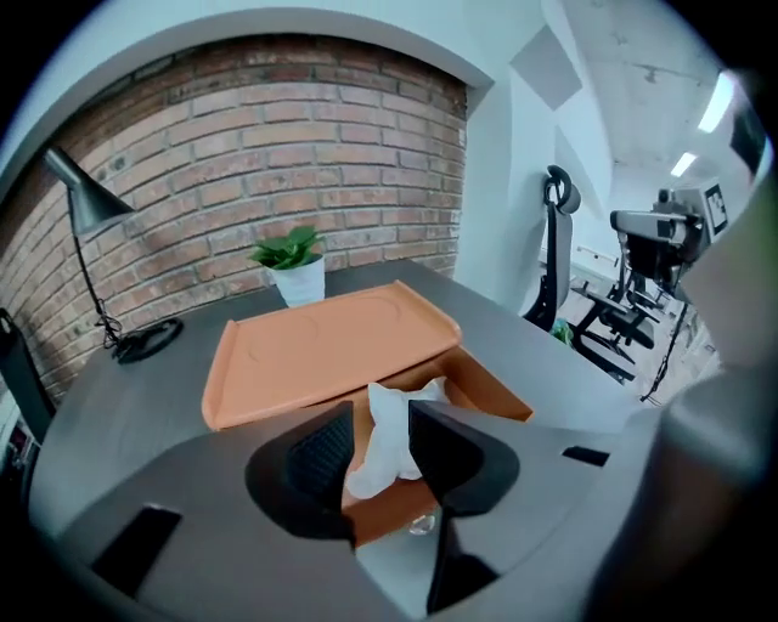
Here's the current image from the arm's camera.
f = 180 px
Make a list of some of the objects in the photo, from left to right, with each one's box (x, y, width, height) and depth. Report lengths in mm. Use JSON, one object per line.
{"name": "orange box lid", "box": [202, 281, 259, 149], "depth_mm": 153}
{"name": "orange storage box", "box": [202, 282, 330, 263], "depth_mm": 169}
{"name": "potted green plant", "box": [250, 226, 75, 81], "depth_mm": 304}

